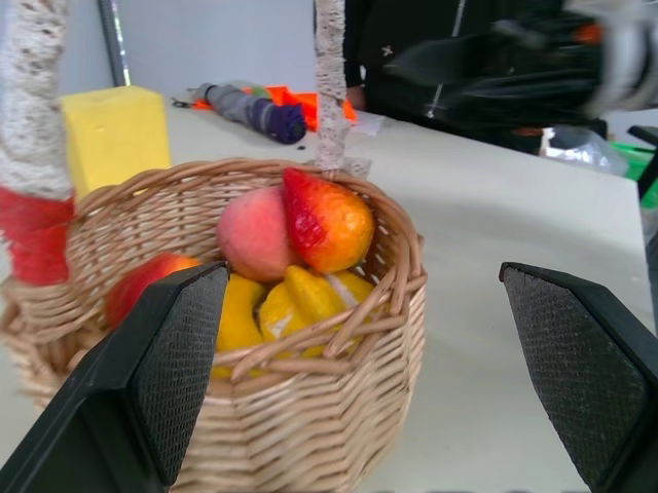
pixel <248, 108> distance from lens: 0.65m.
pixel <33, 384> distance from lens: 0.14m.
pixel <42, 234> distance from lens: 0.12m.
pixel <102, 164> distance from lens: 0.40m.
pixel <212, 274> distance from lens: 0.09m.
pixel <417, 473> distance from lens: 0.21m.
